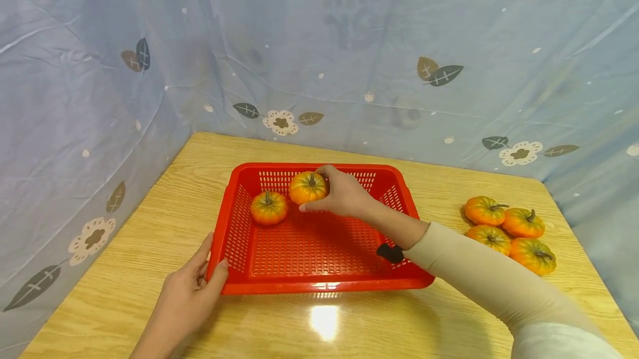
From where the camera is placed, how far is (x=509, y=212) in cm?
52.3

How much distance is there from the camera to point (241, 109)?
23.30 inches

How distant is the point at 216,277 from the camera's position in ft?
1.06

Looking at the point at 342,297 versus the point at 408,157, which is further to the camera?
the point at 408,157

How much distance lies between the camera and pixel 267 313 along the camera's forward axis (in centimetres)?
39.6

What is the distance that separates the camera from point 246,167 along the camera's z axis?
1.527 feet

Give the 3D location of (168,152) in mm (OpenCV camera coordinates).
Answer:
(-363, -73, 565)

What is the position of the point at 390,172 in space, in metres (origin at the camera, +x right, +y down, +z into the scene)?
(0.151, -0.017, 0.491)

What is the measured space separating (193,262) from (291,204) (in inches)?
10.16

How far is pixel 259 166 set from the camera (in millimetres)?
475

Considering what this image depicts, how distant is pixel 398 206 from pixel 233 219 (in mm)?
313

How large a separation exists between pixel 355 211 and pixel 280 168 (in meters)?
0.20

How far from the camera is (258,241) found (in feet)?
1.56

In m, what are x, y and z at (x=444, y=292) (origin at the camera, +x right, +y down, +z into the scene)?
(0.240, 0.238, 0.445)

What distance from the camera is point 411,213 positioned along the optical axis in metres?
0.43

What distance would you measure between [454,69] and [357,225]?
0.40 meters

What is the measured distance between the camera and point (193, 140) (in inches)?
25.56

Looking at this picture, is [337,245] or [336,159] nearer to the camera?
[337,245]

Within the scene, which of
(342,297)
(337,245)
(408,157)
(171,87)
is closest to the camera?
(342,297)

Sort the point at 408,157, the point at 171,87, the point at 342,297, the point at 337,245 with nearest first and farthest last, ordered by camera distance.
the point at 342,297, the point at 337,245, the point at 171,87, the point at 408,157

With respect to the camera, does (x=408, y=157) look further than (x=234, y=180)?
Yes

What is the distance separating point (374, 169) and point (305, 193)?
170 millimetres

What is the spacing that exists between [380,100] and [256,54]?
0.28 m
